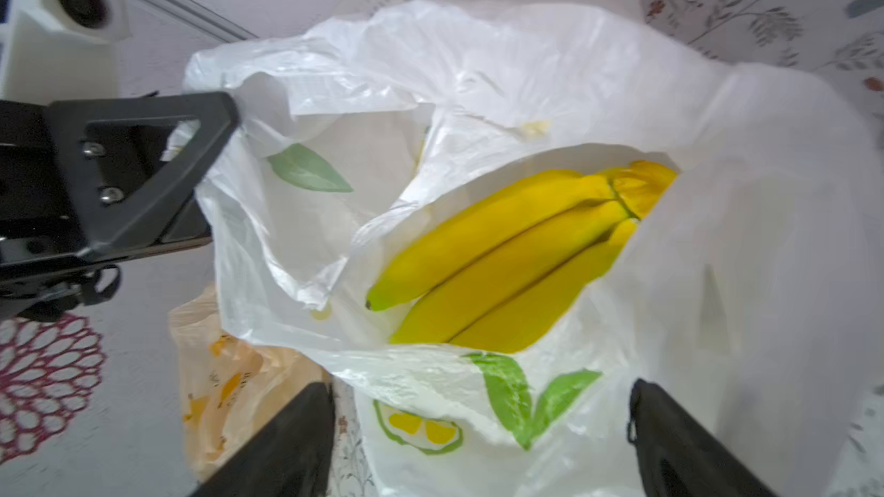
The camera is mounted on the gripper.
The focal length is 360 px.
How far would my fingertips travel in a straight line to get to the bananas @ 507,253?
Around 12 cm
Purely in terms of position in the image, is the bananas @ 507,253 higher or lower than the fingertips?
Higher
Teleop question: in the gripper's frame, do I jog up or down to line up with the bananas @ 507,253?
Down
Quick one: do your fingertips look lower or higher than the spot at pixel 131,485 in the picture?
Higher
